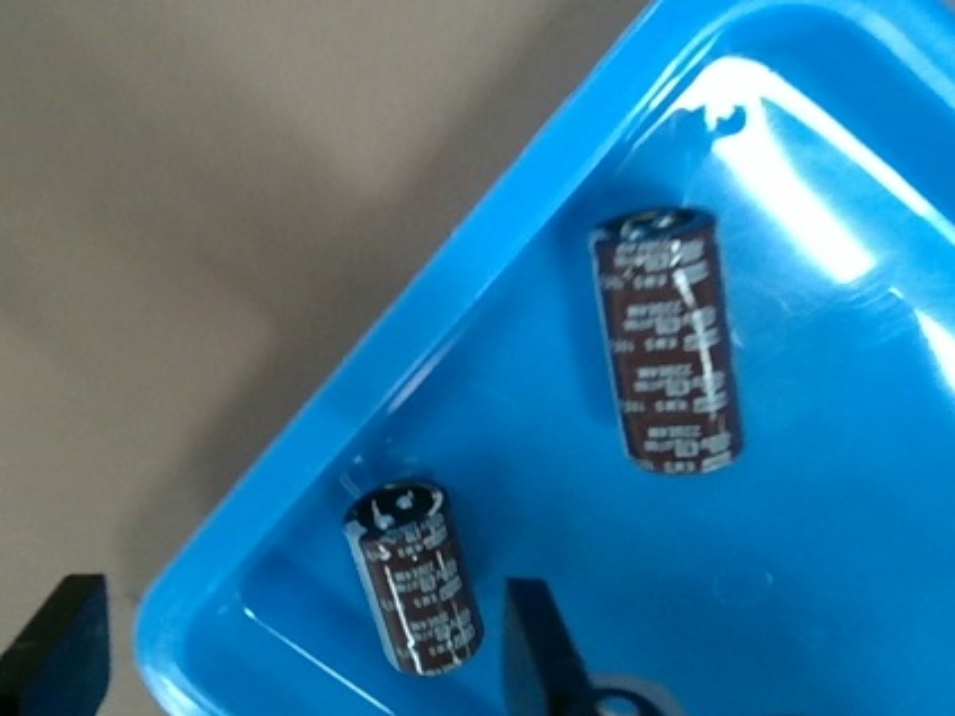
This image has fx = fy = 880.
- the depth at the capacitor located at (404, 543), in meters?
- 0.228 meters
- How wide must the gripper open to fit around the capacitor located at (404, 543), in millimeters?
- 27 millimeters
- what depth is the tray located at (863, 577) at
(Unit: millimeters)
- 246 millimeters
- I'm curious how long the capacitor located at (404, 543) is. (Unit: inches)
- 2.0 inches
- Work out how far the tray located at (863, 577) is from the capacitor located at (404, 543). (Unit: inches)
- 5.3 inches
